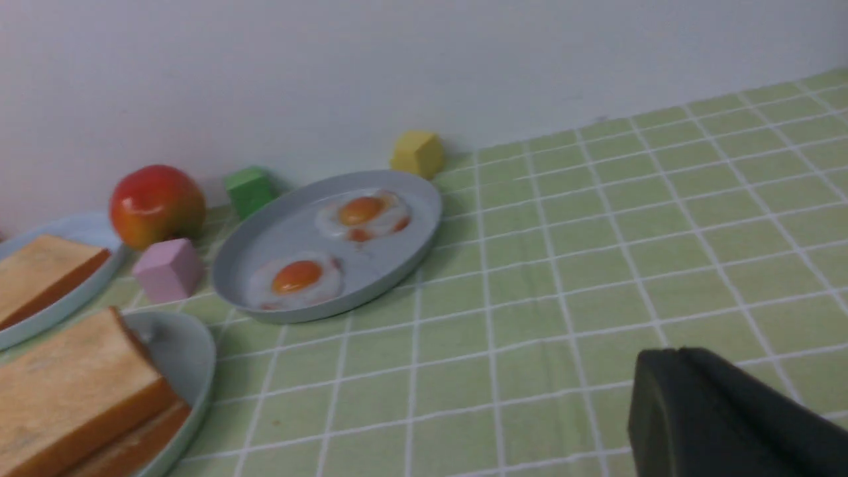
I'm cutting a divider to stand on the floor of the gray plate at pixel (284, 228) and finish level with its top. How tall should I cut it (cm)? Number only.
1.7
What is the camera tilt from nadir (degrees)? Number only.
57
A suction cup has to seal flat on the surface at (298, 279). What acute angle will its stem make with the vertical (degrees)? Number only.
10
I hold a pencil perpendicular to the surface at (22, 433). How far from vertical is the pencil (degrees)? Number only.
2
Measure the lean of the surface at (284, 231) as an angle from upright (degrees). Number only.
87
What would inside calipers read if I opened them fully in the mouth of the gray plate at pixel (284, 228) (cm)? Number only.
18.1
